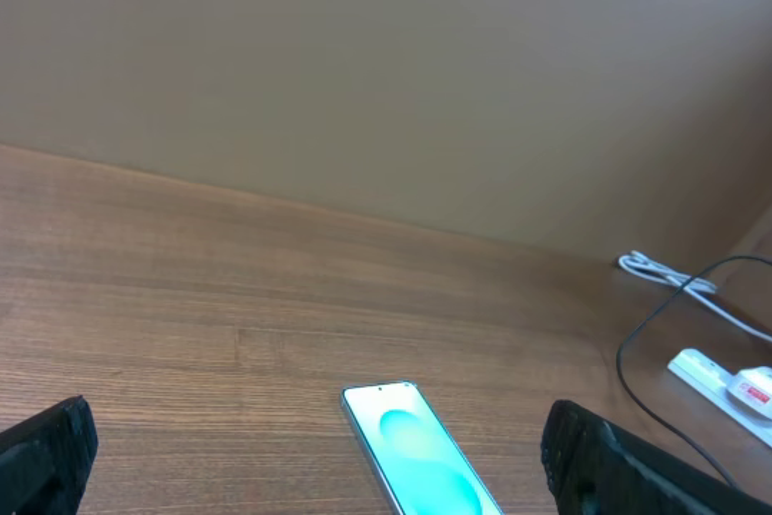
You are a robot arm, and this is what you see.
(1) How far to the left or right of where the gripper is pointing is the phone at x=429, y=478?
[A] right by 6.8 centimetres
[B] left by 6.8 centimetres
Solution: [A] right by 6.8 centimetres
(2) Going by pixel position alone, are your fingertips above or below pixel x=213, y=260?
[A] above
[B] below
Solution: [B] below
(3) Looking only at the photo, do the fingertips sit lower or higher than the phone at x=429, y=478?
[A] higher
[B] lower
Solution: [A] higher
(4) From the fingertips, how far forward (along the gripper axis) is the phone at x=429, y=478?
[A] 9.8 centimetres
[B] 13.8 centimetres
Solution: [B] 13.8 centimetres
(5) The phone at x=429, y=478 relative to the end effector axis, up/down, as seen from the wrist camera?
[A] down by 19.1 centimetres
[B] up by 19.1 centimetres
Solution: [A] down by 19.1 centimetres
